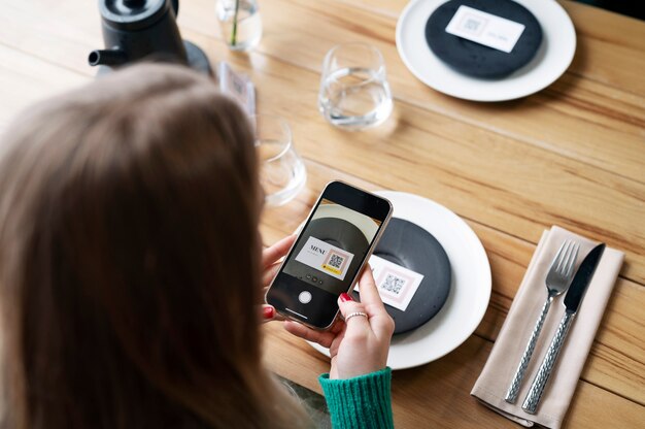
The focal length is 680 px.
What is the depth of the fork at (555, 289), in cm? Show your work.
Opposite edges: (570, 240), (513, 404)
Actual size across the view ≈ 23.9 cm
Size in the image = √((570 - 513)² + (404 - 240)²) = 174 px
Distance = focal length · actual size / size in the image = 680 · 23.9 / 174 = 93.4 cm
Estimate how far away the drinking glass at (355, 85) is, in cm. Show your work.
Opposite edges: (355, 42), (355, 128)
Actual size across the view ≈ 14.8 cm
Size in the image = 128 - 42 = 86 px
Distance = focal length · actual size / size in the image = 680 · 14.8 / 86 = 117.0 cm
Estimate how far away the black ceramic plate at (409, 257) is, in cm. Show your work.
Opposite edges: (392, 217), (428, 321)
Actual size across the view ≈ 15.4 cm
Size in the image = √((428 - 392)² + (321 - 217)²) = 110 px
Distance = focal length · actual size / size in the image = 680 · 15.4 / 110 = 95.2 cm
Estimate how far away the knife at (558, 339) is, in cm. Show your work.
Opposite edges: (596, 246), (526, 412)
Actual size across the view ≈ 23.8 cm
Size in the image = √((596 - 526)² + (412 - 246)²) = 180 px
Distance = focal length · actual size / size in the image = 680 · 23.8 / 180 = 89.9 cm
